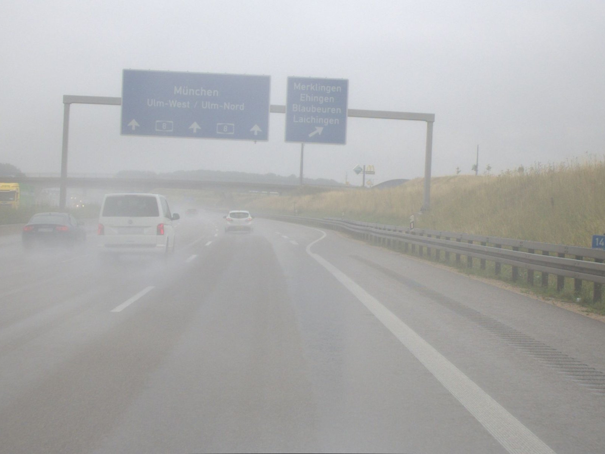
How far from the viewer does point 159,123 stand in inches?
3142

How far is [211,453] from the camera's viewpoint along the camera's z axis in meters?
8.13

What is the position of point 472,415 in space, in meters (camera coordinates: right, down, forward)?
(1.28, 1.41, 9.77)

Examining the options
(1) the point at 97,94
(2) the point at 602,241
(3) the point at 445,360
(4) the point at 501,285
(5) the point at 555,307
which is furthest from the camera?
(1) the point at 97,94

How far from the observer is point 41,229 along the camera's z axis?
4250 centimetres

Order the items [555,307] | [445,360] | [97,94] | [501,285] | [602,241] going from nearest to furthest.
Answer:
[445,360] < [555,307] < [602,241] < [501,285] < [97,94]

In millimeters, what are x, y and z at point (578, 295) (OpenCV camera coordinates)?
(4871, 1195, 22907)

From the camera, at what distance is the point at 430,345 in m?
14.9

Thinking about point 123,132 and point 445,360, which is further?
point 123,132

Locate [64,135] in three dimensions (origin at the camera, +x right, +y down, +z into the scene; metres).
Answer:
(-14.53, -5.57, 79.09)

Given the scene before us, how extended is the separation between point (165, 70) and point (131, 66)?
208cm

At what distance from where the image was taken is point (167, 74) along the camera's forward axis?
79.8 m

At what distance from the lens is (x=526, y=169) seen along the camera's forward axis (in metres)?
25.4

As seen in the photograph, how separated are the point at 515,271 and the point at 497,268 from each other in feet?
5.86

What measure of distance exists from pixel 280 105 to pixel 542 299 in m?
57.9

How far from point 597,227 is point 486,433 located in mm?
16739

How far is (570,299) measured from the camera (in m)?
22.7

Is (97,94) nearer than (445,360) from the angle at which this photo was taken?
No

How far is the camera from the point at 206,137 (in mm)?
79724

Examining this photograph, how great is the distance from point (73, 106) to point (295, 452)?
238 feet

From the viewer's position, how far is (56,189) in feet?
259

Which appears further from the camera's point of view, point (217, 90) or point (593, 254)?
point (217, 90)

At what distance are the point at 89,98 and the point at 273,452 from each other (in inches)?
2869
